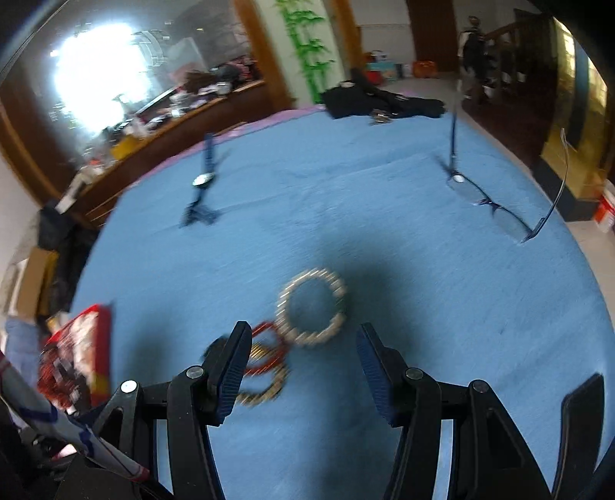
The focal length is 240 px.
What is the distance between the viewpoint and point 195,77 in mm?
516

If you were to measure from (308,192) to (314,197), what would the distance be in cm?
1.5

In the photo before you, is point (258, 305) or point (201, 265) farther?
point (201, 265)

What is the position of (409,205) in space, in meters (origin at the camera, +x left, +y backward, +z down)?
(-0.119, -0.241, -0.067)

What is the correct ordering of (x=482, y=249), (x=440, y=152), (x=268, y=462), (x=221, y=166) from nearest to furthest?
(x=268, y=462) < (x=482, y=249) < (x=440, y=152) < (x=221, y=166)

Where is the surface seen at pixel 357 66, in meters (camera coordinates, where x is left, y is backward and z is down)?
(-0.161, -0.499, -0.588)

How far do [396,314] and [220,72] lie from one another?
0.811 m

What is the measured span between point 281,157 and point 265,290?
24.9 centimetres

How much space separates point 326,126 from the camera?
1.311ft

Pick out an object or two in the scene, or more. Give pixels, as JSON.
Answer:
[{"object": "pearl bracelet", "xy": [313, 305]}]

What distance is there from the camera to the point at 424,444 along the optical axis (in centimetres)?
4.0

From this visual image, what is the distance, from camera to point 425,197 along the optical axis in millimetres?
241

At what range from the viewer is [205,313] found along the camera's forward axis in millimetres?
234

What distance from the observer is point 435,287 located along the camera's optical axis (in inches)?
7.25

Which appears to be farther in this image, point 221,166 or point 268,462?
point 221,166

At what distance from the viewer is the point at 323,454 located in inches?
5.31

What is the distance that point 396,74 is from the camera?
256.9 centimetres

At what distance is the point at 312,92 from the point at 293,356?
2.804ft
